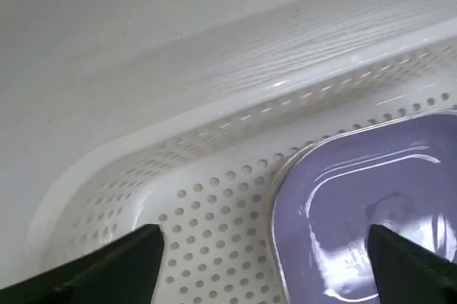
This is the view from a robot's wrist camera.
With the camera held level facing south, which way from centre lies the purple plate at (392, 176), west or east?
west
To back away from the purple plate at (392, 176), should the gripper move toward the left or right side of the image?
left
